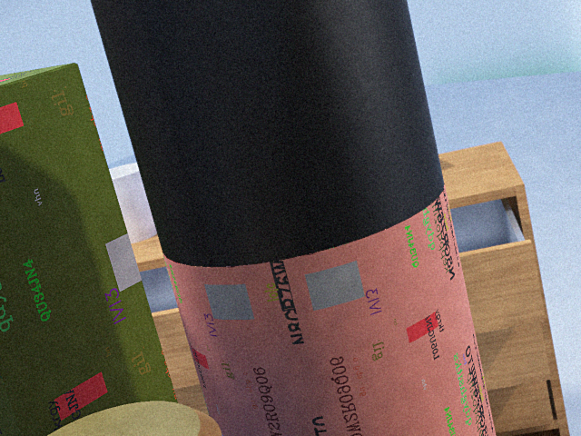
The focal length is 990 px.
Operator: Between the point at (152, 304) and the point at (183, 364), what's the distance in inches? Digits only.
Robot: 11.3
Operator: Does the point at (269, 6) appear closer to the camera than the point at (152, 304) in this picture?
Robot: yes
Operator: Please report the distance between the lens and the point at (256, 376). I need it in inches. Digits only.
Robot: 10.9
